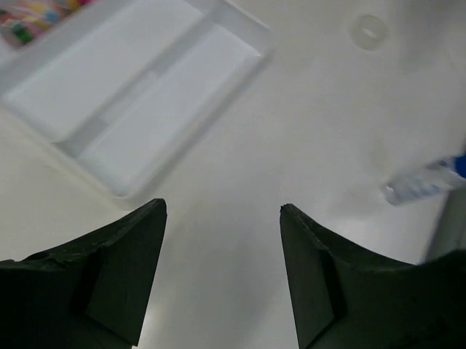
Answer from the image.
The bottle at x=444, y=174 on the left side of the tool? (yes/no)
No

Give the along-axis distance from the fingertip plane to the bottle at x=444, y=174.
Approximately 10.1 cm

